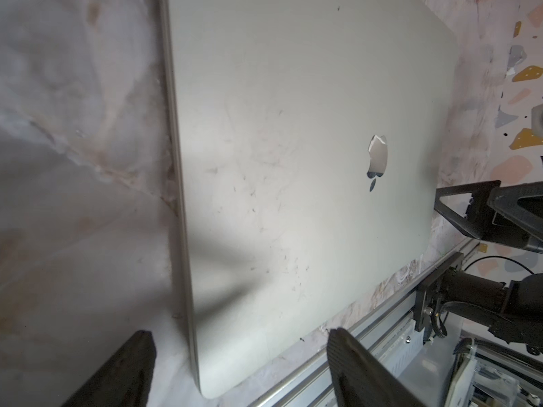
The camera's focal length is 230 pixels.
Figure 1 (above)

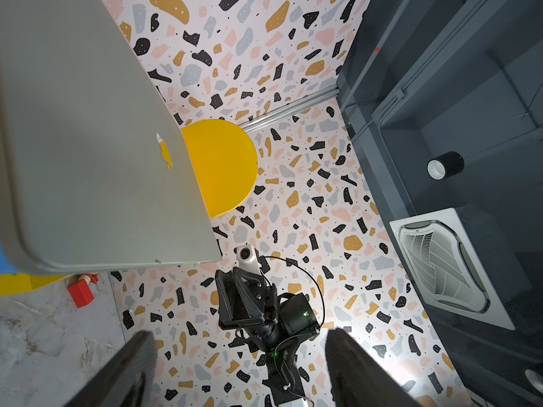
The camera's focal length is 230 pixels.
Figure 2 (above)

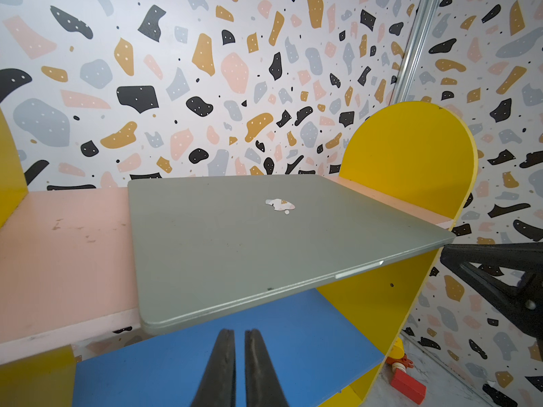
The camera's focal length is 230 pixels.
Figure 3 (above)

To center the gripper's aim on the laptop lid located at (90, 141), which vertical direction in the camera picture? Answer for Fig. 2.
up
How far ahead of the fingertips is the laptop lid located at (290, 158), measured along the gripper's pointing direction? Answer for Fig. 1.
6cm
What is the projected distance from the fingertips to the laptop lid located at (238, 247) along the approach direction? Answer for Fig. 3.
7cm
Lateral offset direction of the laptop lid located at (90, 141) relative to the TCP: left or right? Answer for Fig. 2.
left
